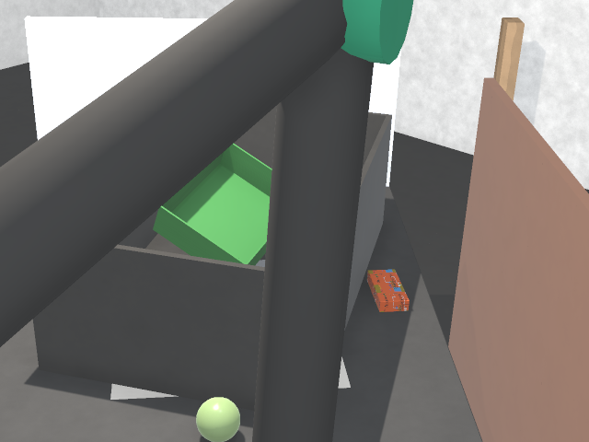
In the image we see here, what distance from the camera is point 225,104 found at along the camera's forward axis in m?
0.60

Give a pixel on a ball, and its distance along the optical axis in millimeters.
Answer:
[218, 419], 1115 millimeters

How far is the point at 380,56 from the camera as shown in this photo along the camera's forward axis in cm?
71.0

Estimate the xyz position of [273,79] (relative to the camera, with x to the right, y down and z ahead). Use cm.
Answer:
(-1.5, -10.0, 63.2)

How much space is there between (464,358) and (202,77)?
4.788 ft

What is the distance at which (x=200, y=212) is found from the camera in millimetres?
1492

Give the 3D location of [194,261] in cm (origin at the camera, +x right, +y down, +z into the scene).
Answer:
(-12.6, 5.0, 112.1)

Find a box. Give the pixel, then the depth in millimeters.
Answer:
(387, 290), 1452 millimeters

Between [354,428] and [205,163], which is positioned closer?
[205,163]

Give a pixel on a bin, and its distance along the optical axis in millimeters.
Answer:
(221,210), 1507 millimeters

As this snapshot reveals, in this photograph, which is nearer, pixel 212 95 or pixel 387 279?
pixel 212 95

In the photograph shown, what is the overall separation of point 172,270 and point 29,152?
0.62 metres

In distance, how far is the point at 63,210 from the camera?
505 millimetres

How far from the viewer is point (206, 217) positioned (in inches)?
58.62

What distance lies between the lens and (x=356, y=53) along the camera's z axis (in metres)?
0.72

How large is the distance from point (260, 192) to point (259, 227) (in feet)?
0.25

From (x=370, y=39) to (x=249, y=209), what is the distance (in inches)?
33.55

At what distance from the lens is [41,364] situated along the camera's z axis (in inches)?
49.72

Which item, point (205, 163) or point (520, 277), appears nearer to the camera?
point (205, 163)

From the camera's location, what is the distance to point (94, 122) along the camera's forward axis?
0.54 metres
